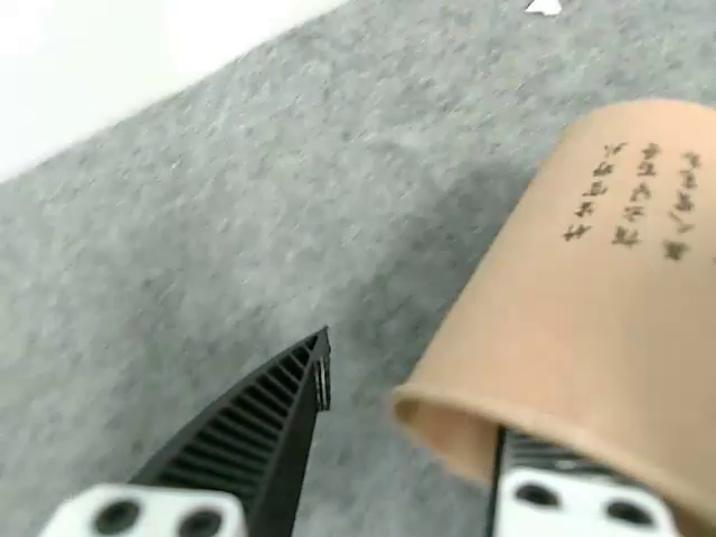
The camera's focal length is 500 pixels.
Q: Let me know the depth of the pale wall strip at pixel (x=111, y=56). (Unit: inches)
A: around 8.2 inches
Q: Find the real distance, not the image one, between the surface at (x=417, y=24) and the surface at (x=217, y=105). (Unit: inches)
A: around 3.3 inches
